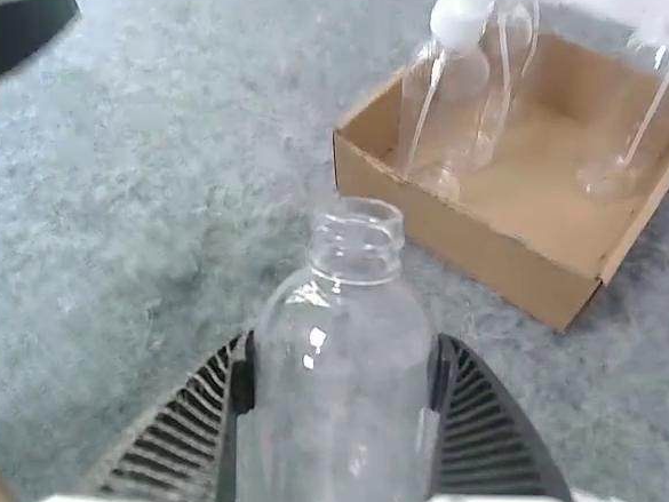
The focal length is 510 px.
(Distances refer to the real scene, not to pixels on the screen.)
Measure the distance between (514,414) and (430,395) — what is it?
29 mm

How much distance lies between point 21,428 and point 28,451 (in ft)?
0.042

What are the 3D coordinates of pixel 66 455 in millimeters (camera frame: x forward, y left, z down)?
(240, 124, 95)

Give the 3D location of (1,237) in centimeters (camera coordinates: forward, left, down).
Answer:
(32.7, 20.8, -0.9)

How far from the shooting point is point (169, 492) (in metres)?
0.080

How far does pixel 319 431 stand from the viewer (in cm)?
12.7

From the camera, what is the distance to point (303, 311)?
0.407ft

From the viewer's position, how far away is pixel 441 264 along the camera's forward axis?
0.964 feet

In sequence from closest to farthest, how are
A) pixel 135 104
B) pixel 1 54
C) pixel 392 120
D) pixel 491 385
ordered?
1. pixel 491 385
2. pixel 1 54
3. pixel 392 120
4. pixel 135 104

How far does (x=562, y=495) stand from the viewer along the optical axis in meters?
0.079

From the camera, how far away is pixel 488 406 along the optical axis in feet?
0.331

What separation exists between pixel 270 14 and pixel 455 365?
459mm

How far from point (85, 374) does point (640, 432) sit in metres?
0.273

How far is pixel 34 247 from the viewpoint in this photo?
319mm

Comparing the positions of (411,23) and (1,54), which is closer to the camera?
(1,54)

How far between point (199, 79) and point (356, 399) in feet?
1.235

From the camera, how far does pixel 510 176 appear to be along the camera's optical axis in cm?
35.6

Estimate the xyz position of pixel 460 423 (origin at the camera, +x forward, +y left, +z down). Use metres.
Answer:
(0.097, -0.024, 0.033)

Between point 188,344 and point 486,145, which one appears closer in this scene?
point 188,344

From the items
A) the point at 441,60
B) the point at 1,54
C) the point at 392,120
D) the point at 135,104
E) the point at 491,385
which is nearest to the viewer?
the point at 491,385

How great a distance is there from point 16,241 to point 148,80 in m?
0.181

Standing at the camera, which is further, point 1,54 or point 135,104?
point 135,104

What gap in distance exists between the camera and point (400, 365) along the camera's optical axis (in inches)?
4.81
